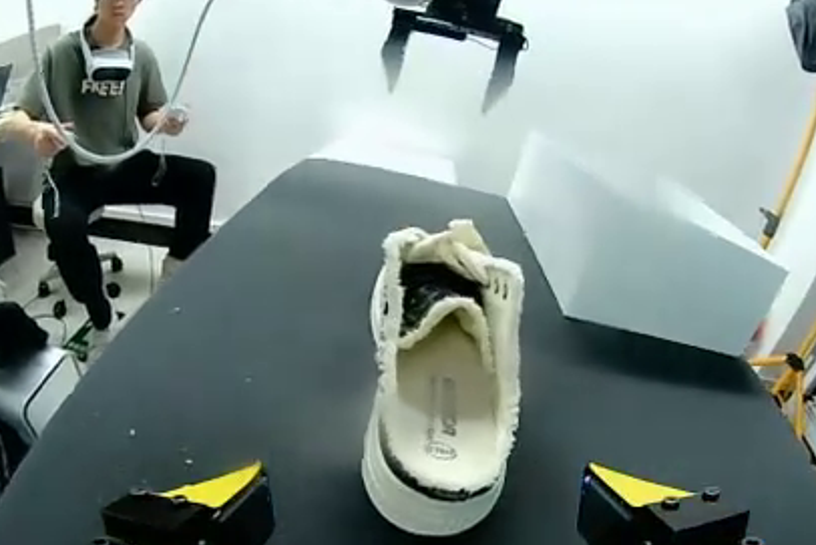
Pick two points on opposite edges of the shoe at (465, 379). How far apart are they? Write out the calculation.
Actual size ≈ 7.5 cm
Edges: (379, 374), (518, 382)
Size in pixels = √((518 − 379)² + (382 − 374)²) = 139 px
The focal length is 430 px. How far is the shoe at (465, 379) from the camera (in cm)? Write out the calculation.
Distance from the camera = focal length × actual size ÷ size in pixels = 430 × 7.5 ÷ 139 = 23.2 cm
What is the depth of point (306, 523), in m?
0.19
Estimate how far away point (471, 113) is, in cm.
142.5
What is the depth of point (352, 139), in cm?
149.1
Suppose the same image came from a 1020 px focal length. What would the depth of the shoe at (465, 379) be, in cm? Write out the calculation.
Distance from the camera = focal length × actual size ÷ size in pixels = 1020 × 7.5 ÷ 139 = 55.0 cm
